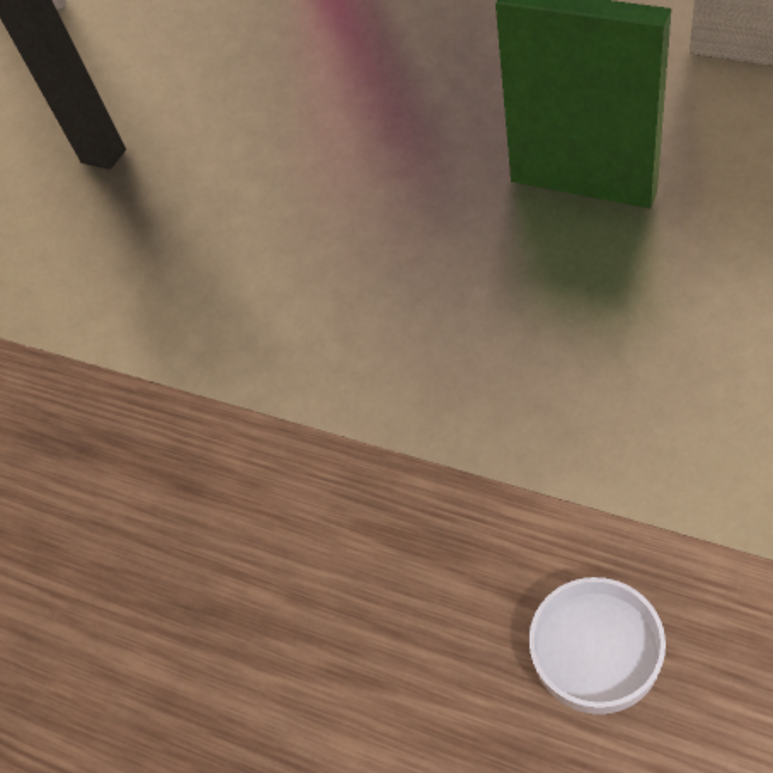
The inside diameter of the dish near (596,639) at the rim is 3.8 in.
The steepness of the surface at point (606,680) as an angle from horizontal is 0°.
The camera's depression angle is 53°.
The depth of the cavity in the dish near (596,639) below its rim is 0.8 in.
